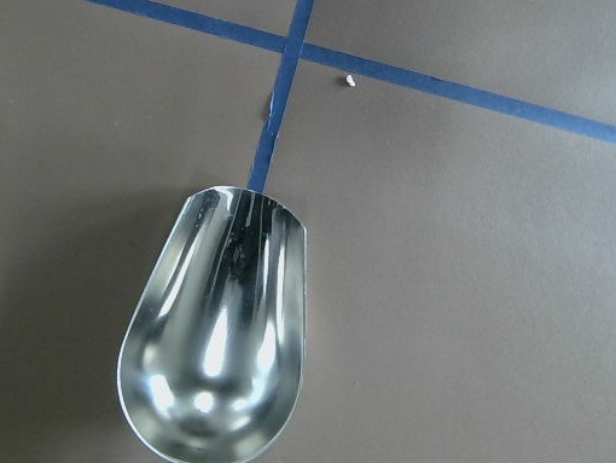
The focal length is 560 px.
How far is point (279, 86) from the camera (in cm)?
33.7
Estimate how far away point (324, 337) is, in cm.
33.8
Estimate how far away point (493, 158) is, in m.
0.34
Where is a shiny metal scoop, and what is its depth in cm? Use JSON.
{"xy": [210, 359], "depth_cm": 31.3}
